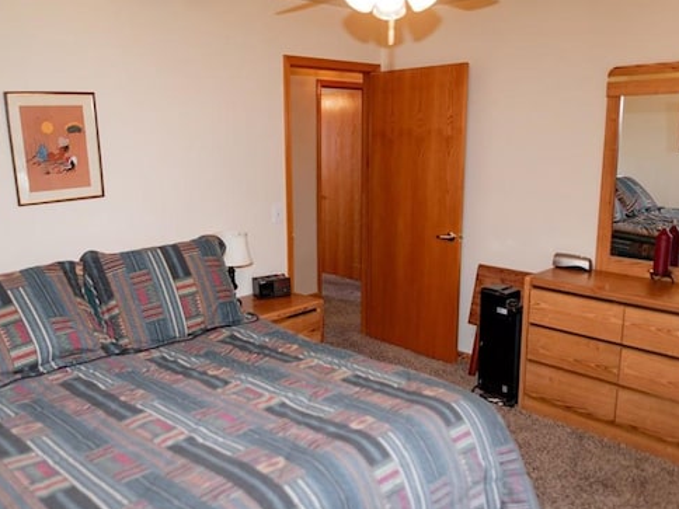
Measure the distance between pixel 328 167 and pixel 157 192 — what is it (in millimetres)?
3491

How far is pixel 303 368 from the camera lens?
244cm

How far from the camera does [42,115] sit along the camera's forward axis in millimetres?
2865

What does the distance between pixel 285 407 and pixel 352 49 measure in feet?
9.78

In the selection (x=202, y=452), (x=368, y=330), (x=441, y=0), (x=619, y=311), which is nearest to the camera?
(x=202, y=452)

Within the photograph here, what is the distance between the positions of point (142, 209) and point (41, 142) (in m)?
0.64

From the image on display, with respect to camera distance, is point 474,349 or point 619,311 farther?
point 474,349

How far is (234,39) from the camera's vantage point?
3593mm

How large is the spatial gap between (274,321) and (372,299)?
146 centimetres

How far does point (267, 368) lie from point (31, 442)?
906 mm

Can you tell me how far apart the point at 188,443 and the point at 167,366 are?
71 centimetres

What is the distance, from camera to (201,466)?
5.67ft

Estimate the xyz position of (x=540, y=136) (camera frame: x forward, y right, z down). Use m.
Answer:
(3.79, 1.24, -0.73)

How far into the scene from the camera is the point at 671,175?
130 inches

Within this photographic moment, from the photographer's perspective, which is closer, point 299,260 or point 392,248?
point 392,248

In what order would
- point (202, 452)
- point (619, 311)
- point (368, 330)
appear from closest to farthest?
point (202, 452), point (619, 311), point (368, 330)

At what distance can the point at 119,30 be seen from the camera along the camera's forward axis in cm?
310

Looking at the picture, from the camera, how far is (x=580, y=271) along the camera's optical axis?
357cm

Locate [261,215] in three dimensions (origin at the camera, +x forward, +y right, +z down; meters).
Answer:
(3.90, -0.51, -0.25)

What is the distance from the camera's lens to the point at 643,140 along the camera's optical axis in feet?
11.1

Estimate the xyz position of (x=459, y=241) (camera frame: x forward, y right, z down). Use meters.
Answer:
(4.12, 0.81, -0.08)

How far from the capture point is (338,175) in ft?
21.6
